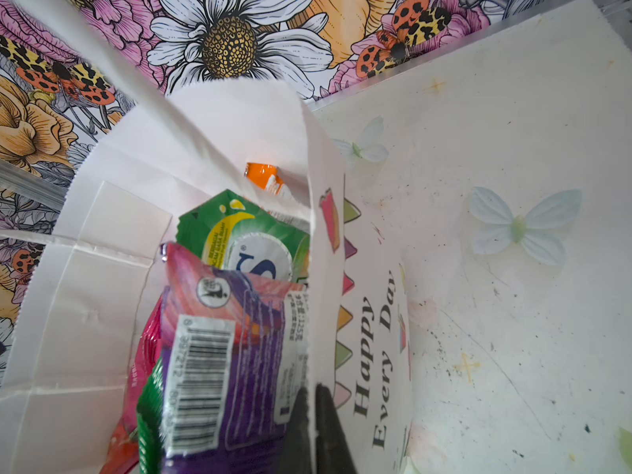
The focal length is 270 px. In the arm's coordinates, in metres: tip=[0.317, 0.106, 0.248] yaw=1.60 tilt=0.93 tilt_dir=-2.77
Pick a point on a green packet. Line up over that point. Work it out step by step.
Green packet: pixel (230, 232)
Spot straight below the gripper: (396, 377)
Offset right in the image ≈ -0.036 m
Offset up in the image ≈ 0.065 m
Image right, in the arm's axes = (cos(yaw), sin(yaw)) = (cos(1.60), sin(1.60)) = (-0.029, 1.000)
Image up, in the arm's axes = (-sin(yaw), cos(yaw)) = (-1.000, -0.029)
Move = offset right × image right + offset up × image up = -0.036 × (-0.029, 1.000) + 0.065 × (-1.000, -0.029) = (-0.064, -0.038) m
New position = tip + move = (0.317, 0.106) + (-0.064, -0.038) = (0.253, 0.068) m
Length of the move = √((-0.064)² + (-0.038)²) = 0.074 m
Lined up to begin with (within 0.02 m)? 0.074 ≥ 0.02, so no
